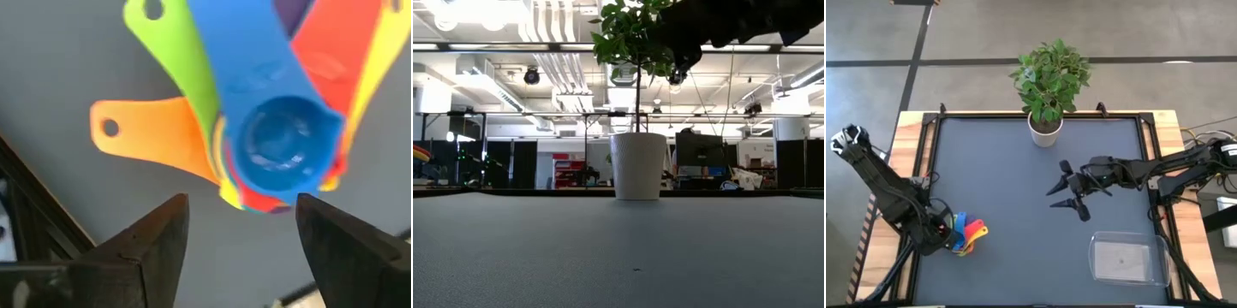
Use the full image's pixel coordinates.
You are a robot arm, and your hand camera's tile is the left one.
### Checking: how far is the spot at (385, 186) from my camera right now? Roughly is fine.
10 in

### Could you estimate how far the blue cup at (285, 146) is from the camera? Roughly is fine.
6 in

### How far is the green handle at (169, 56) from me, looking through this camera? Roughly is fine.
5 in

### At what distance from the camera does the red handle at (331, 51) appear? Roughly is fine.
5 in

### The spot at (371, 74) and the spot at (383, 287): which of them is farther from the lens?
The spot at (371, 74)

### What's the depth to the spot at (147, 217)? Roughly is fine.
3 in

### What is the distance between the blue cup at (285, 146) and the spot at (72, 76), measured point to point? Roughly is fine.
5 in

